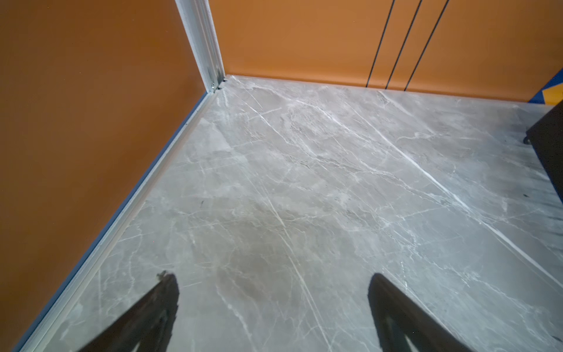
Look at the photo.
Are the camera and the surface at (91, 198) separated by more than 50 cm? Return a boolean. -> false
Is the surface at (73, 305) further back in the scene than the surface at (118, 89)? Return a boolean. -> false
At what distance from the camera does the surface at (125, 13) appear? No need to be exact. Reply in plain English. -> About 27 cm from the camera.
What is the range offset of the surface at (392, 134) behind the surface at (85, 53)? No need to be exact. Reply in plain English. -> About 7 cm.
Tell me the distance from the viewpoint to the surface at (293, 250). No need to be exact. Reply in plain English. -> It's about 22 cm away.
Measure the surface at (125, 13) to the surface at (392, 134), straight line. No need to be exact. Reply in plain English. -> 41 cm or so.
